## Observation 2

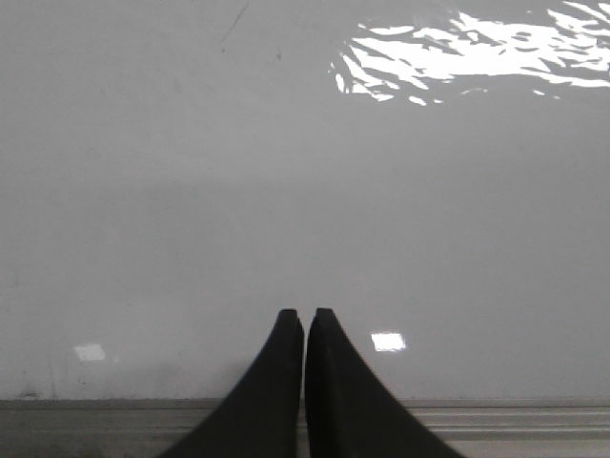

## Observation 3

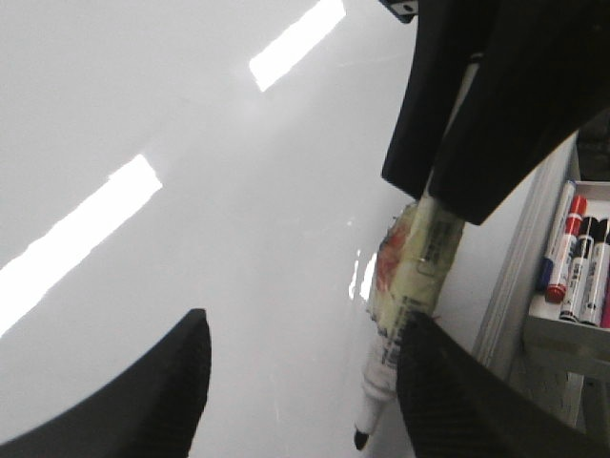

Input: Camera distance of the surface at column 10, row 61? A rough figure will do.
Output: Roughly 240 mm
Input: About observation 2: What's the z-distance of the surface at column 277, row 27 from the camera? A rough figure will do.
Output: Roughly 165 mm
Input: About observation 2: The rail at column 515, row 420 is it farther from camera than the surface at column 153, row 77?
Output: No
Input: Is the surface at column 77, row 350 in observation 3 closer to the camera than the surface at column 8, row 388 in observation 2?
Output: No
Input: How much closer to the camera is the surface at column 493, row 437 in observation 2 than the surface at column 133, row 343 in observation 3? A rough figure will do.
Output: 46 mm
